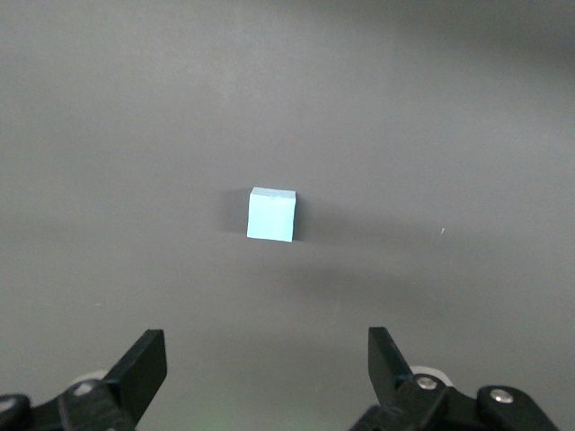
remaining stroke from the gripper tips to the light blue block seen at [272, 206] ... 28.7 centimetres
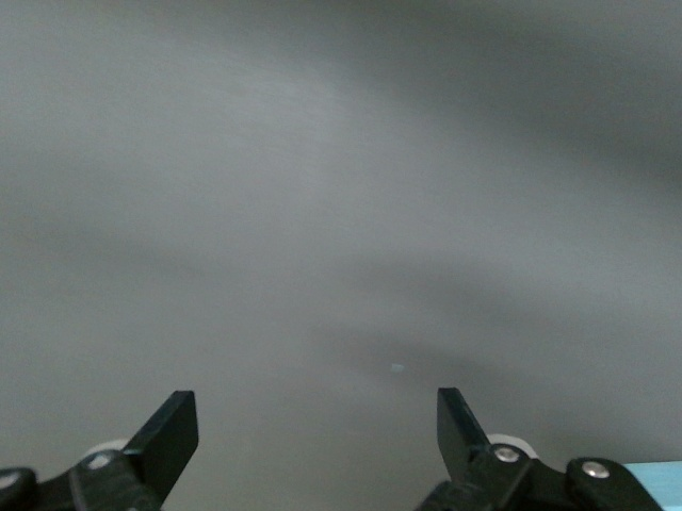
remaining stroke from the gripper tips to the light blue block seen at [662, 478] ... 23.7 centimetres
